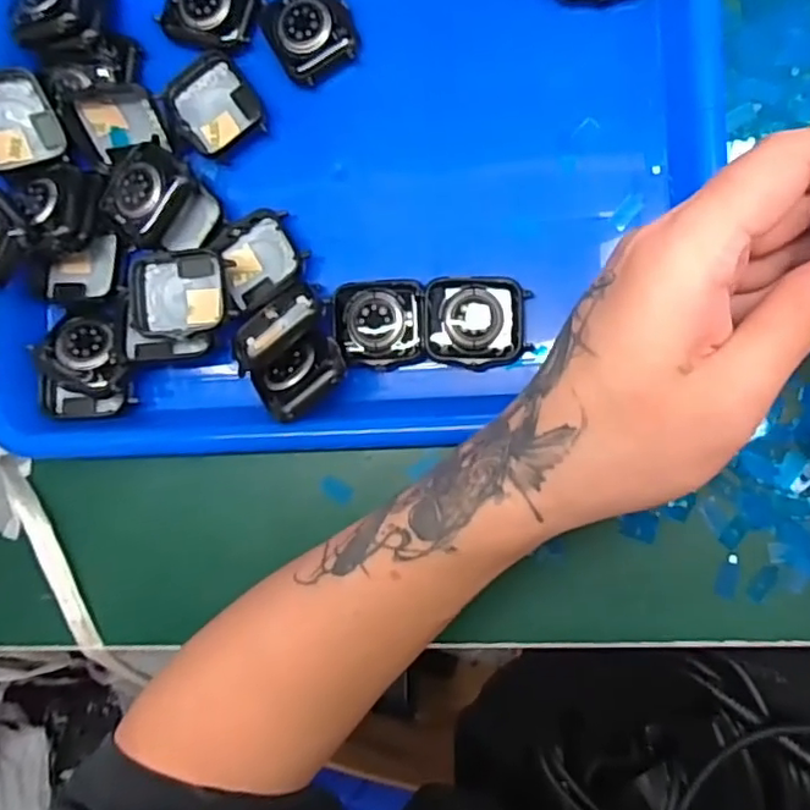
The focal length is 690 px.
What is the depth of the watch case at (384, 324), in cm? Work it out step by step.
Opposite edges: (334, 324), (422, 324)
True size ≈ 3.9 cm
Size in pixels = 422 - 334 = 88 px
Distance from the camera = focal length × true size / size in pixels = 690 × 3.9 / 88 = 30.6 cm
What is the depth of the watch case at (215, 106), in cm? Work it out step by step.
Opposite edges: (185, 69), (243, 143)
True size ≈ 4.3 cm
Size in pixels = √((243 - 185)² + (143 - 69)²) = 94 px
Distance from the camera = focal length × true size / size in pixels = 690 × 4.3 / 94 = 31.6 cm
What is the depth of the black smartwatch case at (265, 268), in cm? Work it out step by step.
Opposite edges: (235, 224), (270, 299)
True size ≈ 3.7 cm
Size in pixels = √((270 - 235)² + (299 - 224)²) = 83 px
Distance from the camera = focal length × true size / size in pixels = 690 × 3.7 / 83 = 30.8 cm
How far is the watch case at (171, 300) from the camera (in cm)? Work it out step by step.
Opposite edges: (129, 294), (224, 294)
True size ≈ 4.3 cm
Size in pixels = 224 - 129 = 95 px
Distance from the camera = focal length × true size / size in pixels = 690 × 4.3 / 95 = 31.2 cm
